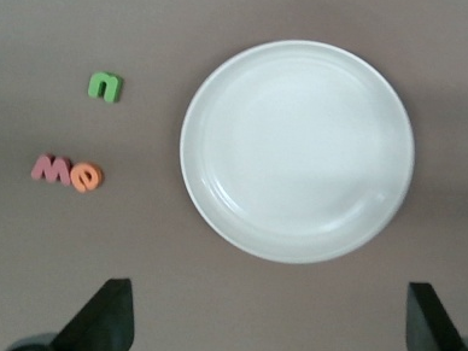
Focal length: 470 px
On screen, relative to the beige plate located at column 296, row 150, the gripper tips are lower.
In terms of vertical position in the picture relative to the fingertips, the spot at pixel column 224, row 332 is further down.
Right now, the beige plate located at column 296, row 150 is 258 mm from the gripper tips.
